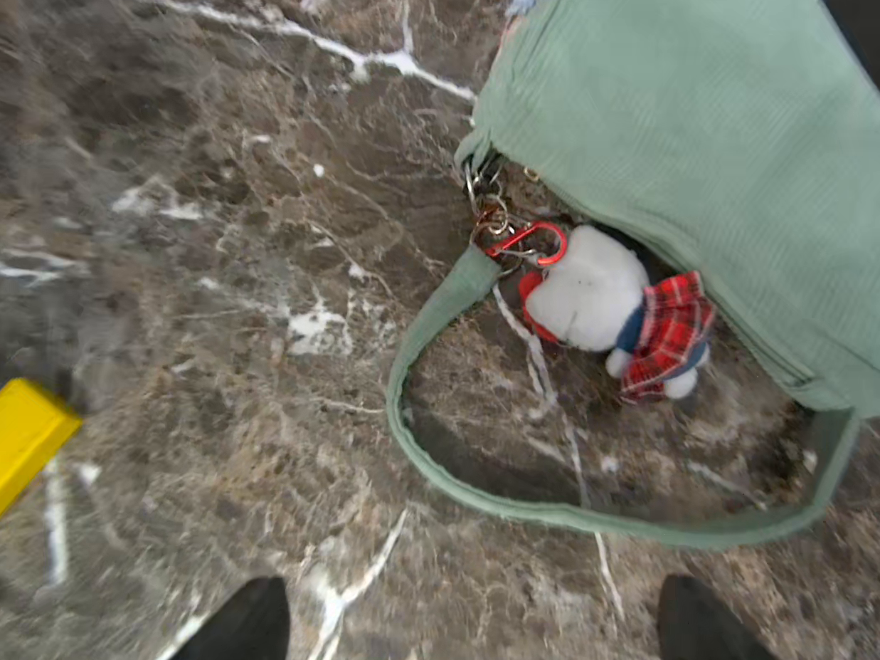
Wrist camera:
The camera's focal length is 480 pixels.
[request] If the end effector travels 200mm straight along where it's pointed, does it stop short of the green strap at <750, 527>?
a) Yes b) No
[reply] b) No
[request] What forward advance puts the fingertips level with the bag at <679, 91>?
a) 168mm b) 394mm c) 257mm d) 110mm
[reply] a) 168mm
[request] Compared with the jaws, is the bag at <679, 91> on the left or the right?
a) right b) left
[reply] a) right
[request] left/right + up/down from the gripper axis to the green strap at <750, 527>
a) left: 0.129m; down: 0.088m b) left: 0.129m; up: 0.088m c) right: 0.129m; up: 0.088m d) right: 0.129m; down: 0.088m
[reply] d) right: 0.129m; down: 0.088m
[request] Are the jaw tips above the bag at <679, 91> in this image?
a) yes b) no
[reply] b) no
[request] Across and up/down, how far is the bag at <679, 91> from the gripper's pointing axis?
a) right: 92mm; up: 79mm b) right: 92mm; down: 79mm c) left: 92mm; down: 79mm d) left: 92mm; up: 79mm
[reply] a) right: 92mm; up: 79mm
